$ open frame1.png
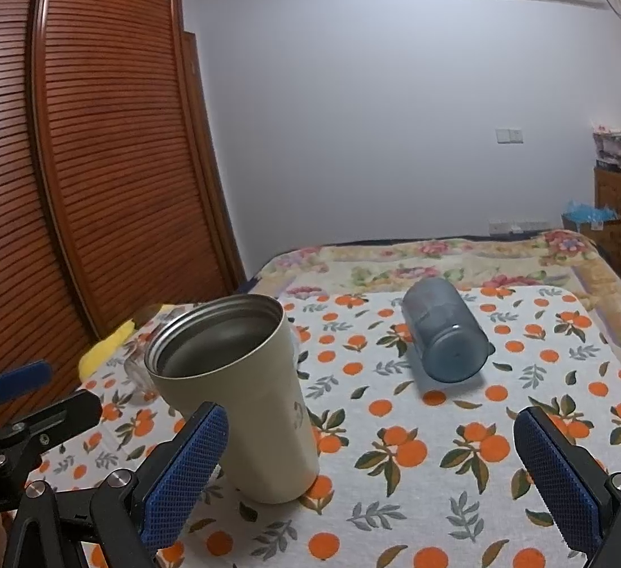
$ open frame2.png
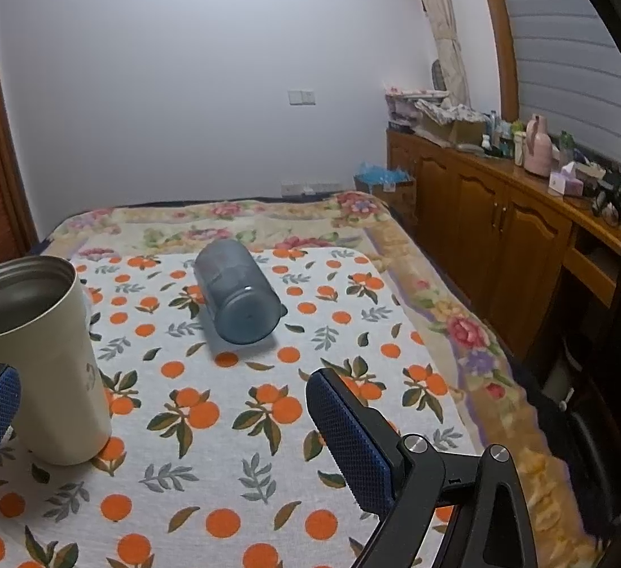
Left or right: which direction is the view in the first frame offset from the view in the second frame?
left
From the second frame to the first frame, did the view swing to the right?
no
